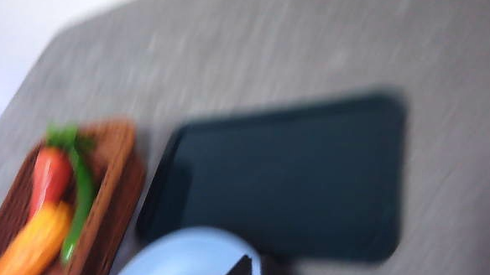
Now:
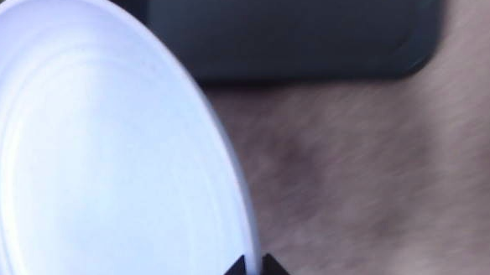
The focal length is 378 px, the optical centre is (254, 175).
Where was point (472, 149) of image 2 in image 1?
out of view
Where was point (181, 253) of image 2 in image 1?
out of view
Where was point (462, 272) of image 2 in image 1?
out of view
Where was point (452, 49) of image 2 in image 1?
[406, 248]
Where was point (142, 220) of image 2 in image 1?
out of view
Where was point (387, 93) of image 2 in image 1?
[363, 274]
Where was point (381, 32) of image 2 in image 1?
[358, 230]
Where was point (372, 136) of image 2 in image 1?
out of view
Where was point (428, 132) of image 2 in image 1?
out of view
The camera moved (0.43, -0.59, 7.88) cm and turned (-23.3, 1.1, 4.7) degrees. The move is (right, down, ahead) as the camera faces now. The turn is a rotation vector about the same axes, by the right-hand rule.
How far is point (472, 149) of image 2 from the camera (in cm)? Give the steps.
Match in image 1: out of view, so can't triangulate
Estimated depth ≈ 17.4 cm
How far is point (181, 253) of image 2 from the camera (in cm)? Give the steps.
Match in image 1: out of view, so can't triangulate
Estimated depth ≈ 14.4 cm
